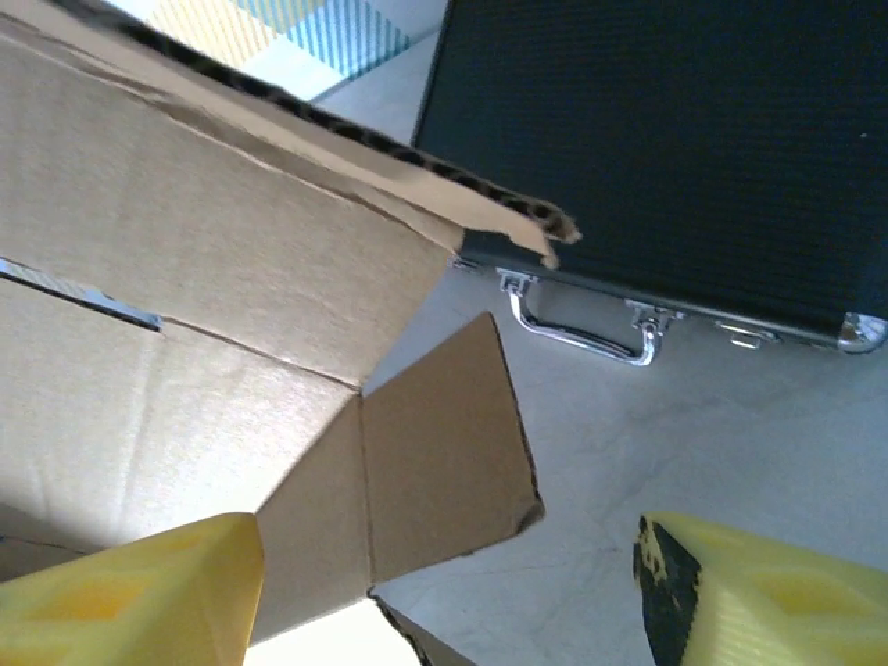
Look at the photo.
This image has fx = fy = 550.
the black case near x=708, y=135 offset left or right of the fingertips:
Right by 0.129 metres
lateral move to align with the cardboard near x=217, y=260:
Left by 0.048 metres
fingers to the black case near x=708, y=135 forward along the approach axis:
0.213 metres
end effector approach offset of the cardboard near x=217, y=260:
0.041 metres
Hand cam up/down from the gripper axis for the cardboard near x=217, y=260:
Up
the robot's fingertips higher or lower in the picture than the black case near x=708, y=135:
Lower
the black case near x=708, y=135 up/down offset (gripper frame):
Up by 0.043 metres
